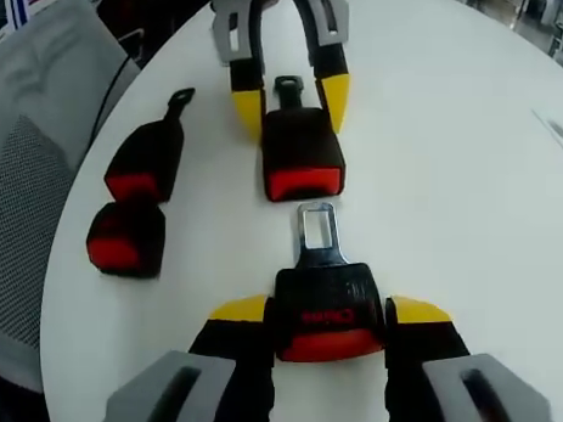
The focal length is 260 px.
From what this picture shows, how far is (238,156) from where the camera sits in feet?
0.660

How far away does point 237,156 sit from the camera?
0.201 metres

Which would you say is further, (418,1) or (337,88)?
(418,1)

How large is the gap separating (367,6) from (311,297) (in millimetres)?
639

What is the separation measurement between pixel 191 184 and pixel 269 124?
0.074m

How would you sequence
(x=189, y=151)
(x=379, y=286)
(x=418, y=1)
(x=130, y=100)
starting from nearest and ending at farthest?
(x=379, y=286), (x=189, y=151), (x=130, y=100), (x=418, y=1)

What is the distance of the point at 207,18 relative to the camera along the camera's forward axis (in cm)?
45.4

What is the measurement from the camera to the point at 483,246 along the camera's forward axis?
0.140 m

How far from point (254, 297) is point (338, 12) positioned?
0.178 meters

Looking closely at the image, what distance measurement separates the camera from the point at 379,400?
0.100 m

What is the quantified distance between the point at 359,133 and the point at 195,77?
0.721ft

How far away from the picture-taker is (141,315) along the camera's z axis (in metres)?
0.135

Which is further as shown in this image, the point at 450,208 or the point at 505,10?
the point at 505,10

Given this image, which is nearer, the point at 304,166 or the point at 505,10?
the point at 304,166

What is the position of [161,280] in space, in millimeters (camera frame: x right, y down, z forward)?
(-78, 44, 148)

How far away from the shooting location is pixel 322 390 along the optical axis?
0.353 ft

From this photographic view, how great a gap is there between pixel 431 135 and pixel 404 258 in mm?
131

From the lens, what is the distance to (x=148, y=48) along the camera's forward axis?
1.158 m

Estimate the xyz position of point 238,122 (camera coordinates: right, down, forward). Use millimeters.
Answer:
(-41, -80, 225)

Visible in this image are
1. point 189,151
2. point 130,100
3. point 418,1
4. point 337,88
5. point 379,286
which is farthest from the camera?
point 418,1

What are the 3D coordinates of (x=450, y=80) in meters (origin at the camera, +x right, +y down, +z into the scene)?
(0.216, -0.170, 0.251)

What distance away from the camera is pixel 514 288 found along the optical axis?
0.118 metres

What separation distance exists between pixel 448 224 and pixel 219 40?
203 mm
